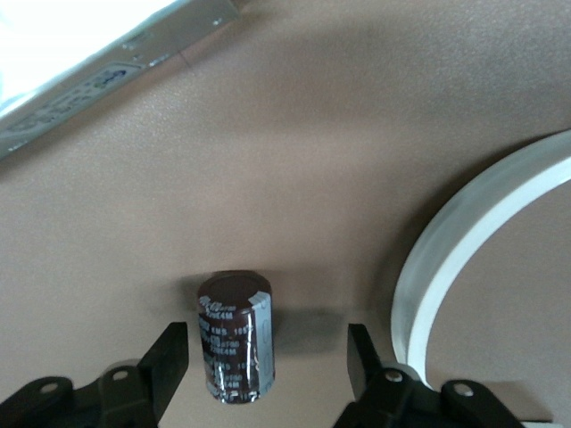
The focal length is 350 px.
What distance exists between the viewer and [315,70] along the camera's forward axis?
12.1 cm

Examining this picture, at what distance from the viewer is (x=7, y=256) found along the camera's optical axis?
148 mm

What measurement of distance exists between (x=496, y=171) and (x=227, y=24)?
10.9 centimetres

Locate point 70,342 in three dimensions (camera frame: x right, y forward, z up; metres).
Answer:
(-0.104, 0.164, -0.060)

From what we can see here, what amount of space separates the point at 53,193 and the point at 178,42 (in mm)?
81

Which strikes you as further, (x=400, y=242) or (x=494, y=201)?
(x=400, y=242)

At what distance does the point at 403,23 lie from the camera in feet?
0.38

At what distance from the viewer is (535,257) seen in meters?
0.15

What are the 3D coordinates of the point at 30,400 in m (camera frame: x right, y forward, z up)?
(-0.073, 0.097, -0.052)

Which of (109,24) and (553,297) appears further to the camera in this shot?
(553,297)

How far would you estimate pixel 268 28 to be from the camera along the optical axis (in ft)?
0.38

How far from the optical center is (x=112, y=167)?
134mm

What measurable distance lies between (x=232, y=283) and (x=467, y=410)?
0.09m

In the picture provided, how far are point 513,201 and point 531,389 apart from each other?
0.12 metres

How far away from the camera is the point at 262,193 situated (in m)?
0.14

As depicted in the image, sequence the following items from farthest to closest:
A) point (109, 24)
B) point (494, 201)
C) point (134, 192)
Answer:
1. point (134, 192)
2. point (494, 201)
3. point (109, 24)

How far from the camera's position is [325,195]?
0.14 meters

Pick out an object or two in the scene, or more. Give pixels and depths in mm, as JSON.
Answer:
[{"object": "dark brown capacitor", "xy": [234, 335], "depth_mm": 127}]
